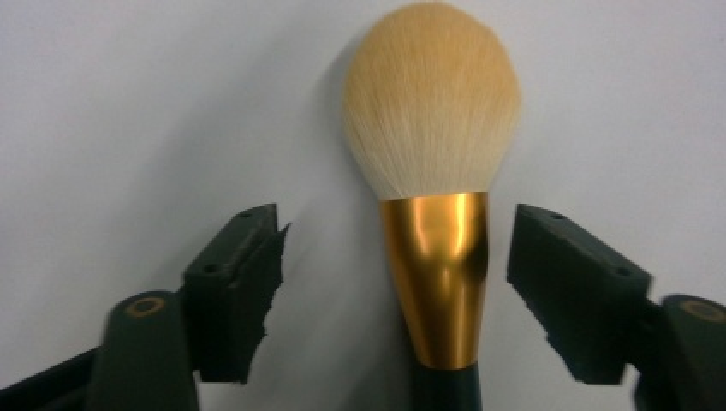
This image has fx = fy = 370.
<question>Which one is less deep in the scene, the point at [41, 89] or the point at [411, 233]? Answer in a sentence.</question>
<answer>Checking the point at [41, 89] against the point at [411, 233], the one with less depth is the point at [411, 233].</answer>
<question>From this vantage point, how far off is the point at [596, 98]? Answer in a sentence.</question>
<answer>The distance between the lens and the point at [596, 98] is 4.8 inches.</answer>
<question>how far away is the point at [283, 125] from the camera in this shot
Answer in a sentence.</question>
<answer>In camera coordinates, the point at [283, 125] has a depth of 4.7 inches.</answer>
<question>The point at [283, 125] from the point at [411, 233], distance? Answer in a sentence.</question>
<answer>A straight line from the point at [283, 125] to the point at [411, 233] would be 2.2 inches long.</answer>
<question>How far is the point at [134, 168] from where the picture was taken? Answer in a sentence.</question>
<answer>The point at [134, 168] is at a depth of 4.6 inches.</answer>
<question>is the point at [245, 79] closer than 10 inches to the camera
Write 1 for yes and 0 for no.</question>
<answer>1</answer>
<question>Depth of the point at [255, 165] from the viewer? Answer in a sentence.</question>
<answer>The point at [255, 165] sits 4.6 inches from the camera.</answer>
